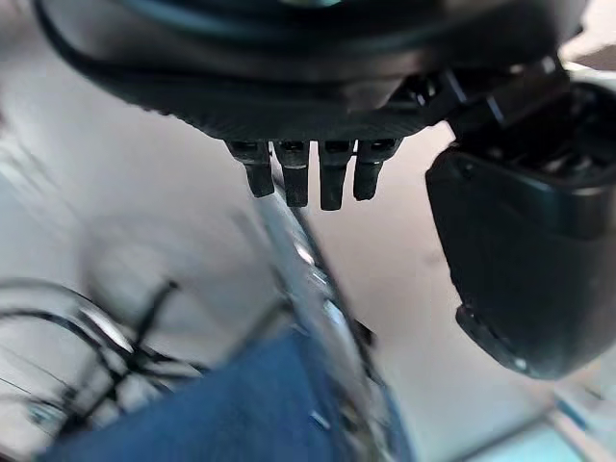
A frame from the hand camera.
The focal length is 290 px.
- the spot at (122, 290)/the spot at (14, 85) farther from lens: The spot at (122, 290).
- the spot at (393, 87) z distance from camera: 55 millimetres.
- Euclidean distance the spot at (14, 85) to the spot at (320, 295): 614 millimetres.
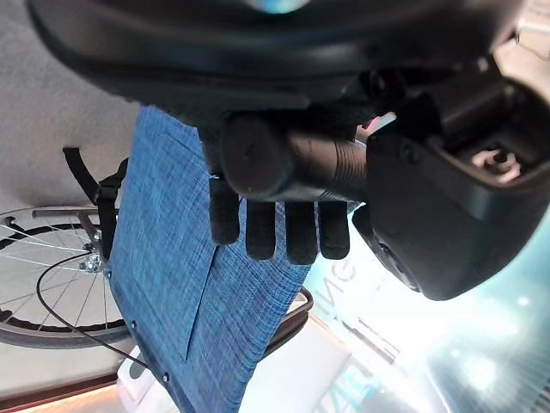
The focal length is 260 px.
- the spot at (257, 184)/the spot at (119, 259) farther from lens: The spot at (119, 259).
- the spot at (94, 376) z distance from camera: 1120 millimetres.
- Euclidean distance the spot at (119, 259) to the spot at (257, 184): 562 millimetres.
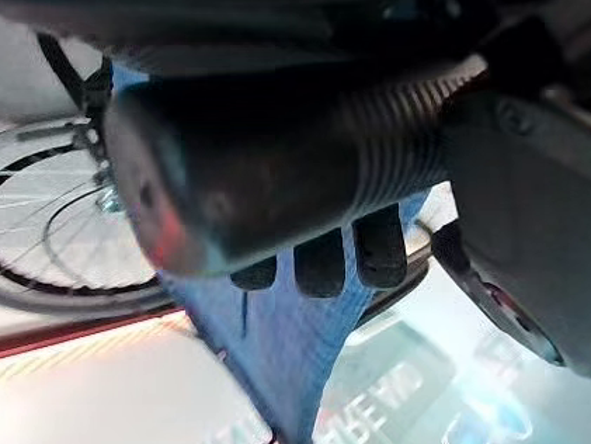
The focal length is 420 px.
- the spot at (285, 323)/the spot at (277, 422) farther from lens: The spot at (277, 422).
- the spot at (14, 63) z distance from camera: 698 millimetres.
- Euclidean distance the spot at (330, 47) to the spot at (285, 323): 285 millimetres.
